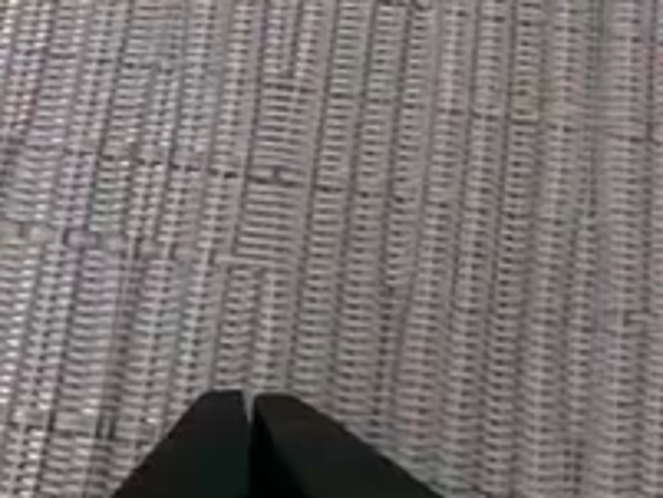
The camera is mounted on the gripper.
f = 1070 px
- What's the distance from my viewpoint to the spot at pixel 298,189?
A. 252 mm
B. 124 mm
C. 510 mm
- B
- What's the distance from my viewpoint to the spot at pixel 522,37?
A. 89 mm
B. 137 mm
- B
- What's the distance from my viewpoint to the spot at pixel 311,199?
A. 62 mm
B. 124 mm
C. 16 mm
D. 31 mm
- B
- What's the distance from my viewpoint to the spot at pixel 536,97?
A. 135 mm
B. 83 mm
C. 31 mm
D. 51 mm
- A
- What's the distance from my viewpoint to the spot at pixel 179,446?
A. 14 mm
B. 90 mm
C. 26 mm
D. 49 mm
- B
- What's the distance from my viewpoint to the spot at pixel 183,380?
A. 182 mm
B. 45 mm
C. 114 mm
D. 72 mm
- C
